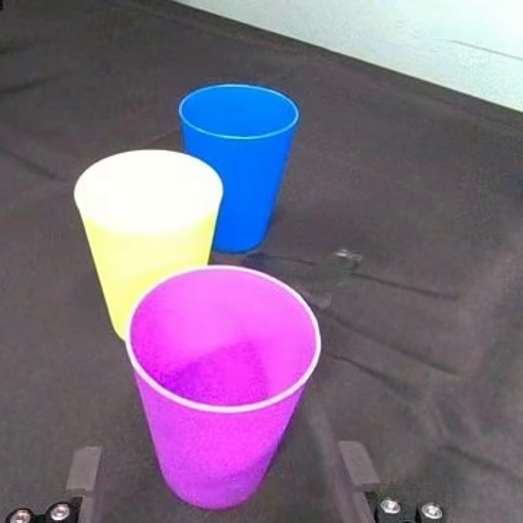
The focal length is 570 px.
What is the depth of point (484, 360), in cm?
28.6
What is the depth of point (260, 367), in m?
0.23
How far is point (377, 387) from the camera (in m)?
0.27
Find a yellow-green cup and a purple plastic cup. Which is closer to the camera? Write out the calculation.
Yellow-green cup: pixel (146, 202), depth ≈ 27.4 cm
Purple plastic cup: pixel (224, 344), depth ≈ 23.3 cm
Comparison: 23.3 < 27.4
Closer to the camera: purple plastic cup
